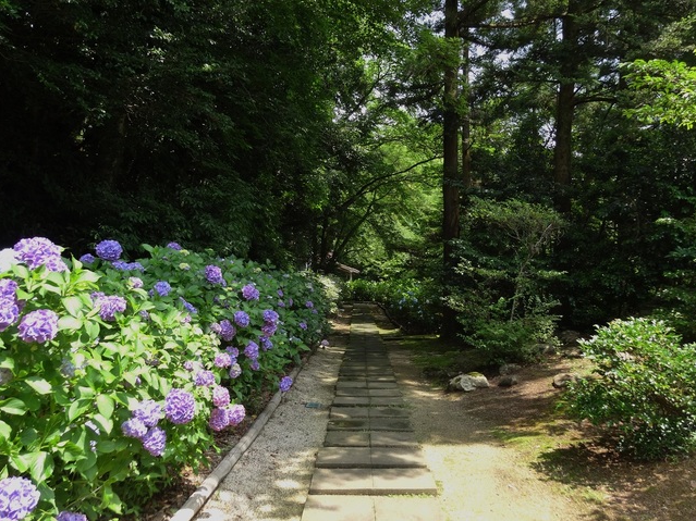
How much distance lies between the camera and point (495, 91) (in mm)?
10866

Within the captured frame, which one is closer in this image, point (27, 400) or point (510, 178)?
point (27, 400)

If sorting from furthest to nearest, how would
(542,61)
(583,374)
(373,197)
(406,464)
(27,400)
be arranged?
(373,197)
(542,61)
(583,374)
(406,464)
(27,400)

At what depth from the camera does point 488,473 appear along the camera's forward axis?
3.61m

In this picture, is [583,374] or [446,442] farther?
[583,374]

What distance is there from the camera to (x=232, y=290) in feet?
14.0

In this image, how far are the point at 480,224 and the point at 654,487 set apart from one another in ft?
24.2

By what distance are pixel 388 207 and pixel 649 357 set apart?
1693 cm

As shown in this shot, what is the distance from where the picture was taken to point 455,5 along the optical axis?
1048 cm

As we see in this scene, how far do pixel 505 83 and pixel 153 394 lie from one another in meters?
10.7

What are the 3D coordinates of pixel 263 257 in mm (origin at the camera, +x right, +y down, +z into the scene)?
(-1966, -76, 10184)

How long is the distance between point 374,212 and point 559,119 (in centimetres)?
1137

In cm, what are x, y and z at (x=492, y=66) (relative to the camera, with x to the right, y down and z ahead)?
(353, -472, 1071)

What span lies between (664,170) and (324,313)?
7.57 meters

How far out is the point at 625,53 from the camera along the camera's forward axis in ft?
27.7

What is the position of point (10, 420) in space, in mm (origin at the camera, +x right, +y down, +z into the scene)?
(-1331, 631, 1739)

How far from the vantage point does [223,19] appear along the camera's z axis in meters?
7.22

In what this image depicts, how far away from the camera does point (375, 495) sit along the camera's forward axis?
10.3ft

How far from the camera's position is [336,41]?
10610 millimetres

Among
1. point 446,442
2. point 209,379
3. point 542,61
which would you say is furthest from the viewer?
point 542,61

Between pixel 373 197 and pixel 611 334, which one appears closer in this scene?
pixel 611 334

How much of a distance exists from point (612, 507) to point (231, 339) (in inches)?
125

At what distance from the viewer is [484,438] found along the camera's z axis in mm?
4497
